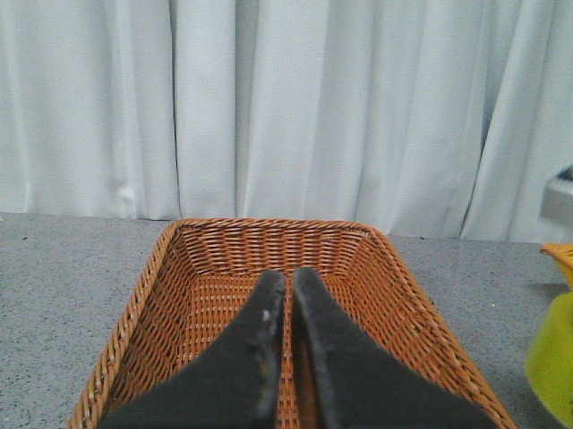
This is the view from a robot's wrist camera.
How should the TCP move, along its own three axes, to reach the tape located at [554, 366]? 17.8 cm right, 13.5 cm down, 13.5 cm forward.
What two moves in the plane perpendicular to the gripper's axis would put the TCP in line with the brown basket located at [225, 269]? 6.5 cm left, 18.0 cm down.
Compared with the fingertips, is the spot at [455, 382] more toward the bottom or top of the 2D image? Bottom.
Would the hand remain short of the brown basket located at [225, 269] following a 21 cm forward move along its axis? Yes.
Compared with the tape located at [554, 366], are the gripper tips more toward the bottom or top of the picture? Top.
